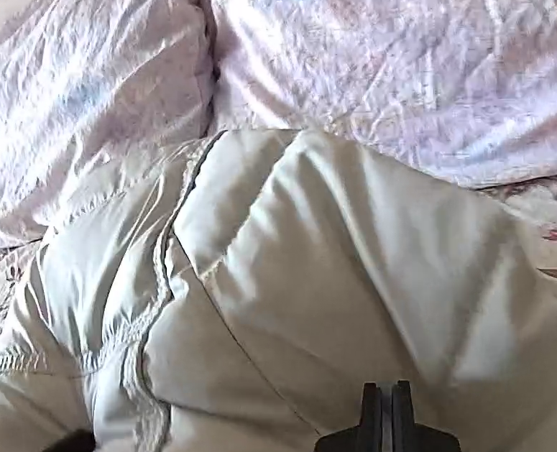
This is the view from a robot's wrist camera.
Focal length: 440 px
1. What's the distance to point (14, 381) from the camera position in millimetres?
Close to 172 millimeters.
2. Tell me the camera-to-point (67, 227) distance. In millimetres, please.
Close to 202 millimeters.
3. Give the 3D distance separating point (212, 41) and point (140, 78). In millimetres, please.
85 millimeters
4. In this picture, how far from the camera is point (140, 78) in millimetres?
Its depth is about 426 millimeters.
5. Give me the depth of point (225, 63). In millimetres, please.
Looks like 436 millimeters.
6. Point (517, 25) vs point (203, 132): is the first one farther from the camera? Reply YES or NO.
NO
